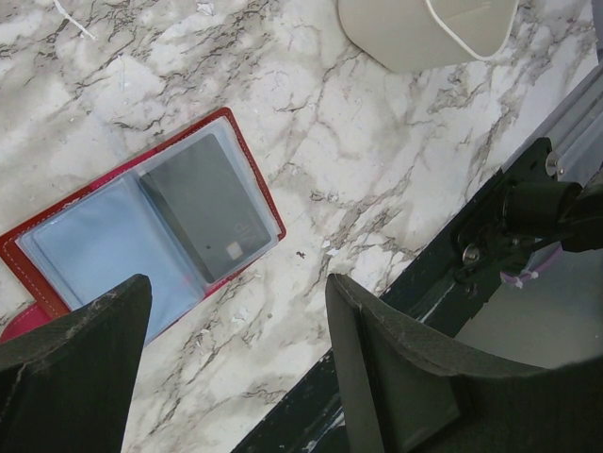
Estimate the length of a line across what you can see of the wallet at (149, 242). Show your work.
Real size ≈ 9.9 cm
Edge pixels: (108, 172), (189, 309)
Apparent size = √((189 − 108)² + (309 − 172)²) = 159 px
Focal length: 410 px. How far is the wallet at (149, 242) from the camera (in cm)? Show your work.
Distance = focal length × real size ÷ apparent size = 410 × 9.9 ÷ 159 = 25.5 cm
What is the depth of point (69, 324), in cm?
9.5
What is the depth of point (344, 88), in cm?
31.9
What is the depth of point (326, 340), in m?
0.35
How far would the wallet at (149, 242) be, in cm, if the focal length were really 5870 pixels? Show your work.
Distance = focal length × real size ÷ apparent size = 5870 × 9.9 ÷ 159 = 365.5 cm
